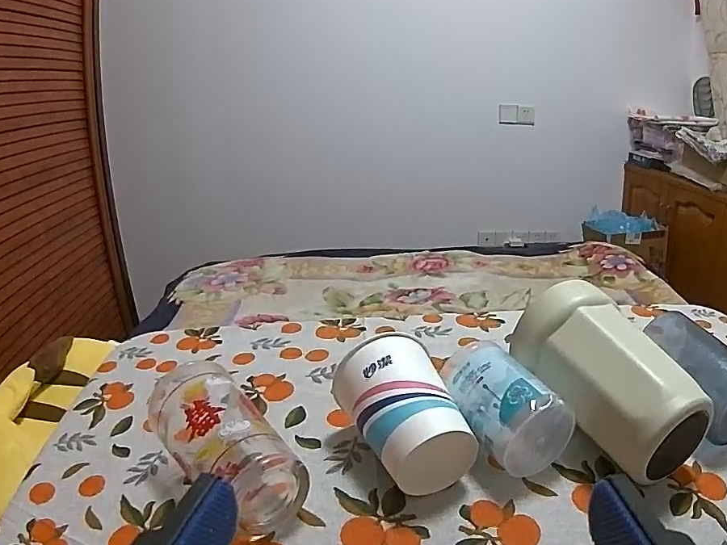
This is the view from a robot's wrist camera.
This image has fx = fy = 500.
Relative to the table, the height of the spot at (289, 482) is 30 mm.
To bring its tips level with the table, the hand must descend 119 mm.
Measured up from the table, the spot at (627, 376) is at 67 mm.
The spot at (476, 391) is 46 mm above the table.
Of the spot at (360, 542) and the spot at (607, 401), the spot at (607, 401) is higher.
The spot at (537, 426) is 40 mm above the table.
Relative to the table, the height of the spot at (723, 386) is 50 mm.
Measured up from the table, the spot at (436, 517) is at 0 mm.
